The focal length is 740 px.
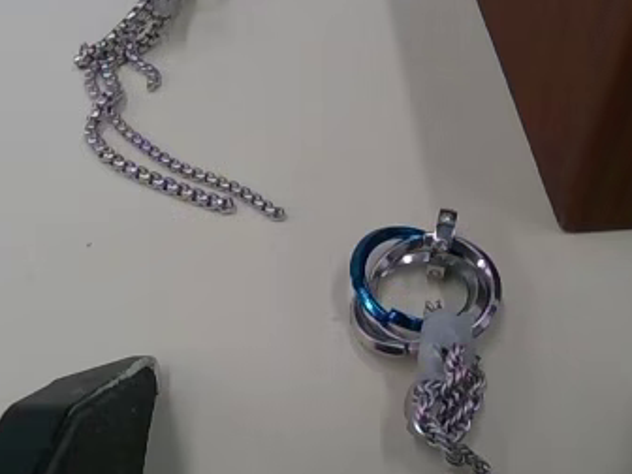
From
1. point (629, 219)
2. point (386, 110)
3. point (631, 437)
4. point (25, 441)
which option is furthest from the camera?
point (386, 110)

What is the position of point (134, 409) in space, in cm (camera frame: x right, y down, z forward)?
(-2.3, 2.2, 9.2)

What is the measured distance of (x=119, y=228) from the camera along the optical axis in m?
0.12

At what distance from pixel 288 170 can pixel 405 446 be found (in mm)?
56

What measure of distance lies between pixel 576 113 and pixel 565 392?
0.04 m

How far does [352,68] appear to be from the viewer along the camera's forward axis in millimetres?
152

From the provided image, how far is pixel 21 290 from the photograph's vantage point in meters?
0.12

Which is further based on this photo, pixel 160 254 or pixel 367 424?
pixel 160 254

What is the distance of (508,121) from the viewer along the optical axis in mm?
140

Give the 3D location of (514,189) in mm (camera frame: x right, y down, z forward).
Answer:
(34, -8, 128)

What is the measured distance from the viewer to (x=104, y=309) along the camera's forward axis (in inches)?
4.45

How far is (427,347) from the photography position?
0.325 ft

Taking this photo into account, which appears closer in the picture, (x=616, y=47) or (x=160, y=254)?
(x=616, y=47)

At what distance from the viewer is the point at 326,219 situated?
0.406ft

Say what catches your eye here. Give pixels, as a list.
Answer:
- teal-ringed chain [427, 290]

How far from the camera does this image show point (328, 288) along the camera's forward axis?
114 mm

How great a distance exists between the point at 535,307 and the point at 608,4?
0.04 meters

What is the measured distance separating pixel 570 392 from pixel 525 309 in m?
0.01
